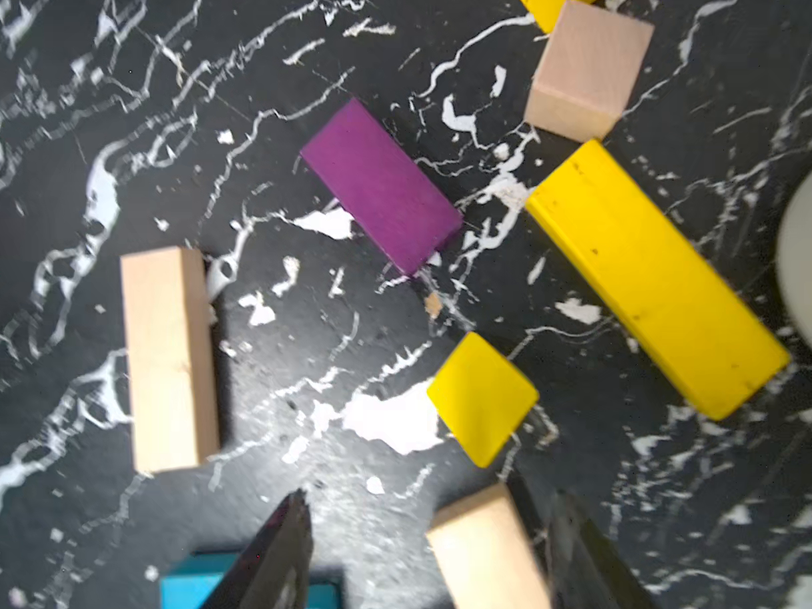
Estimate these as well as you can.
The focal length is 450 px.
teleop here, will the yellow block seen at (704,337) fit between the pads at 7 cm open? Answer: yes
